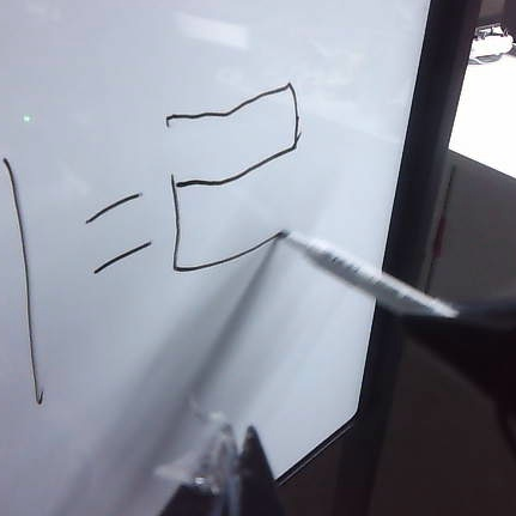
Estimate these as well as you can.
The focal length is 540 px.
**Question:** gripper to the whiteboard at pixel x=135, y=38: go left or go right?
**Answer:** left

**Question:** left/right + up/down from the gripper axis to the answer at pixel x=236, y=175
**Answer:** left 2.0 cm; down 3.6 cm

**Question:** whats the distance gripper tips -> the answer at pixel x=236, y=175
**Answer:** ~20.7 cm

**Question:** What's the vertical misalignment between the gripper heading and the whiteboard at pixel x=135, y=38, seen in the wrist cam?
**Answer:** up 4.0 cm

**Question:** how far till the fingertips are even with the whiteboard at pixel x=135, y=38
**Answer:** ~16.3 cm

